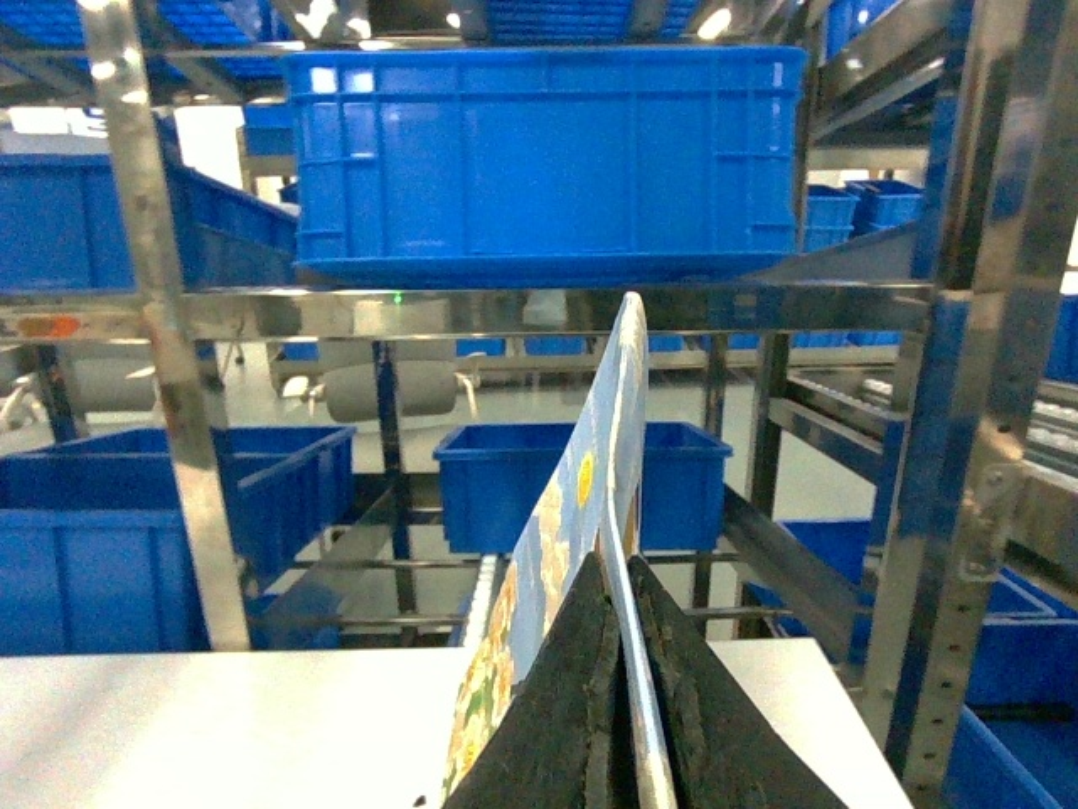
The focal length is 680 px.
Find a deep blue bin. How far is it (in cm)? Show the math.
Location: (603, 167)
Edges: (299, 171), (790, 163)
Apparent size = sqrt((790 - 299)^2 + (171 - 163)^2) = 491 px
True size ≈ 39.2 cm
Distance from the camera = focal length * true size / apparent size = 680 * 39.2 / 491 = 54.3 cm
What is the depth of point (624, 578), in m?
0.086
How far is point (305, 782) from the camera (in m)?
0.508
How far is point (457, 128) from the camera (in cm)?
52.2
